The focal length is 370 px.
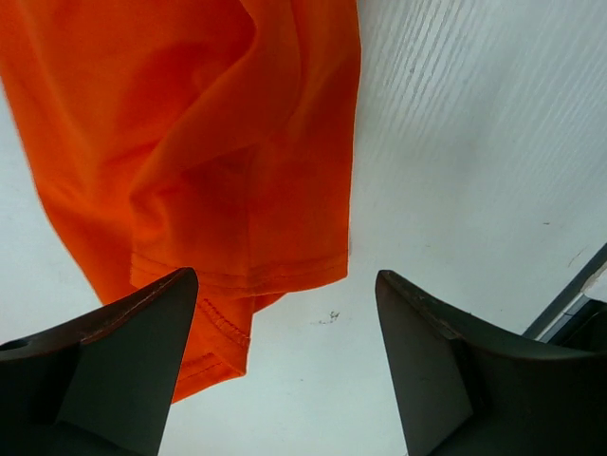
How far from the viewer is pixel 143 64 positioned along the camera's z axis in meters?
0.15

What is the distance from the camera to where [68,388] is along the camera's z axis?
0.07 meters

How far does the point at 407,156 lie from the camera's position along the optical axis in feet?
0.62

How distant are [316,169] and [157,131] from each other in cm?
7.4

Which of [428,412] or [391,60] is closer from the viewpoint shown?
[428,412]

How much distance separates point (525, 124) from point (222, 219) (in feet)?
0.50

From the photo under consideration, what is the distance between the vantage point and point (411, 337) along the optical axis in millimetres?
106

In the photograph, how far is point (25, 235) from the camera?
23.2cm

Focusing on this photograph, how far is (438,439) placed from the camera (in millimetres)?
86

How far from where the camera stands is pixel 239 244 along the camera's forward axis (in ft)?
0.58

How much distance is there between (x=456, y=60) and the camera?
0.16 meters

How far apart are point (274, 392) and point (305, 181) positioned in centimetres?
22.2

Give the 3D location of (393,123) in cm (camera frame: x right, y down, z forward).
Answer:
(4.6, -5.4, 18.1)

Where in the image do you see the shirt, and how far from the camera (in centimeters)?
[210, 171], 16.6 centimeters

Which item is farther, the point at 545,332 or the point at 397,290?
the point at 545,332

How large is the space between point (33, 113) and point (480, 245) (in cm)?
24.9

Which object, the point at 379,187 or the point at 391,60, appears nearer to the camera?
the point at 391,60

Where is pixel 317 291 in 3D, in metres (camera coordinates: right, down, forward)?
(0.012, 0.038, 0.250)
